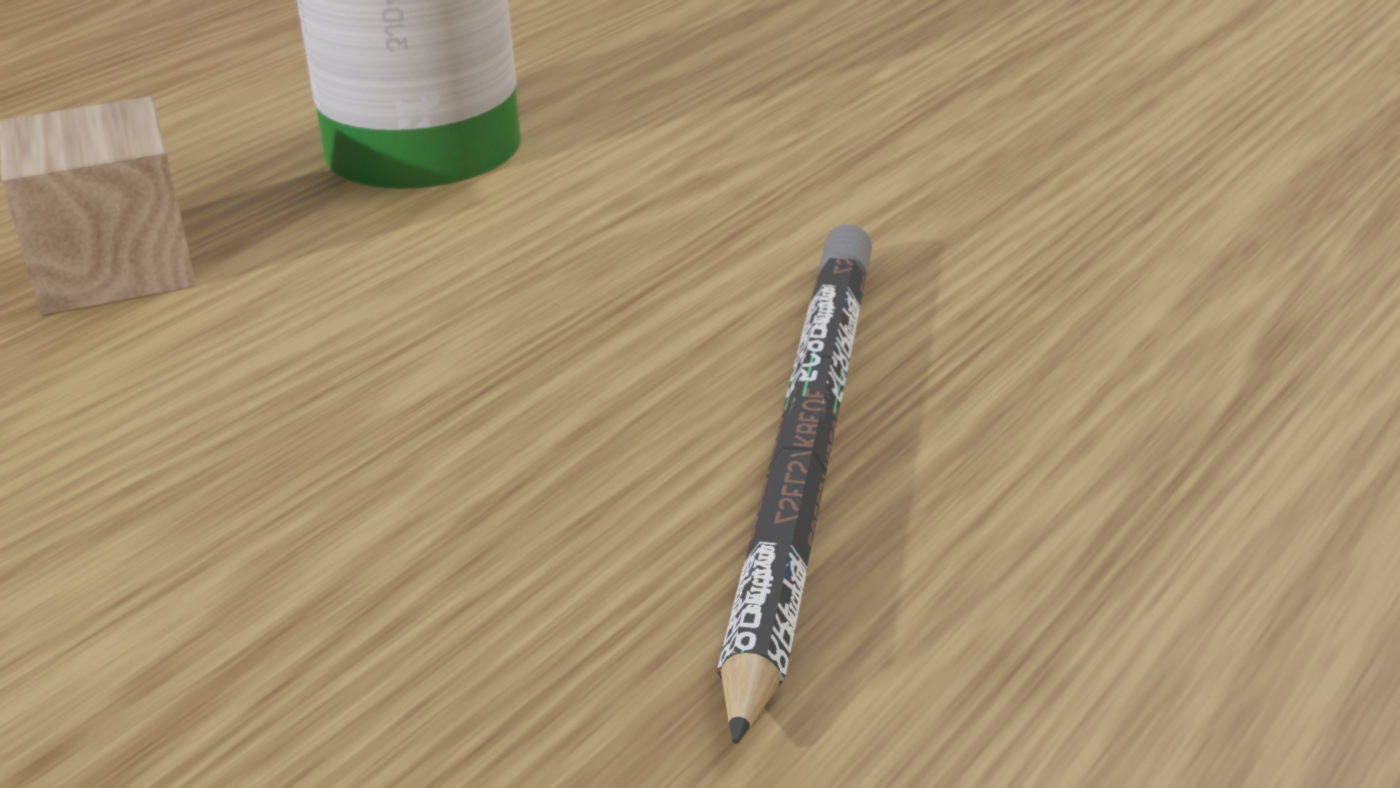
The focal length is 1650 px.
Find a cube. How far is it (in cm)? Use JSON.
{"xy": [94, 205], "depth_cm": 33.2}
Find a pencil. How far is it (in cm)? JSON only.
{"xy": [793, 486], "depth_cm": 26.6}
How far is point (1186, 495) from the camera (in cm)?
27.6
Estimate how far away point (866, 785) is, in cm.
22.4
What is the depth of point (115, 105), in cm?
35.2
